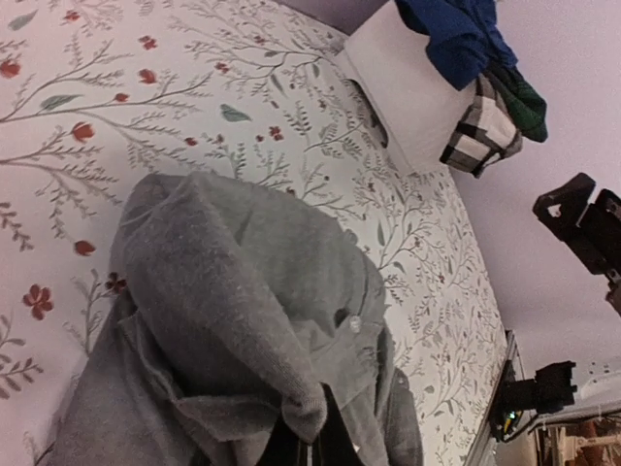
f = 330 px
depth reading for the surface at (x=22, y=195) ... 0.132 m
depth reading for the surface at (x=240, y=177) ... 0.247 m
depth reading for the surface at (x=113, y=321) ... 0.147 m
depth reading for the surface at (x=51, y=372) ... 0.118 m
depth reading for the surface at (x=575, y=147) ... 0.520 m
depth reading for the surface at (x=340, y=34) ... 0.507 m
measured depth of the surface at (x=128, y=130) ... 0.190 m
